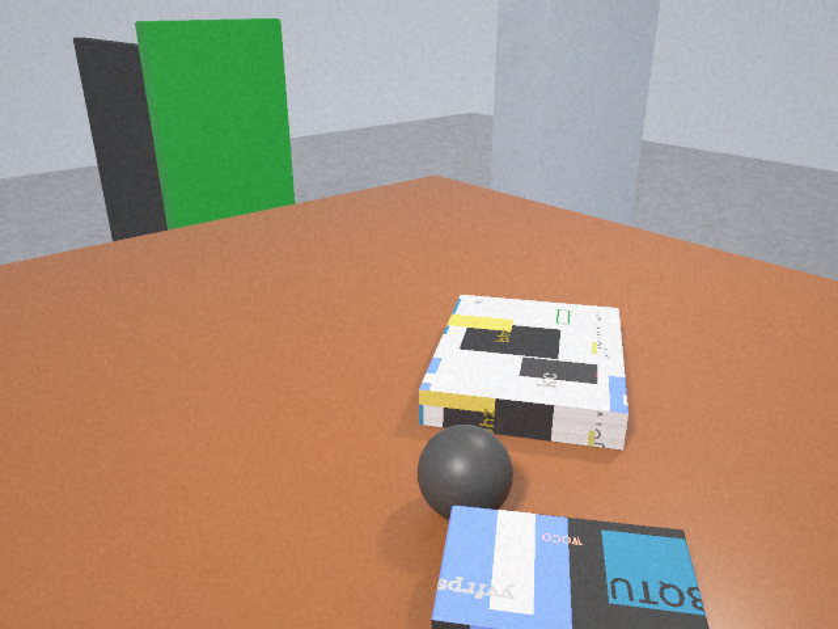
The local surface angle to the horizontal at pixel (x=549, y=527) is 0 degrees.
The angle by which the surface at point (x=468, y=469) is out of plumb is 41 degrees.
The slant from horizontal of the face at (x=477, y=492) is 75 degrees.
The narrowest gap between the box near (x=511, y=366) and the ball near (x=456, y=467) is 0.04 metres.
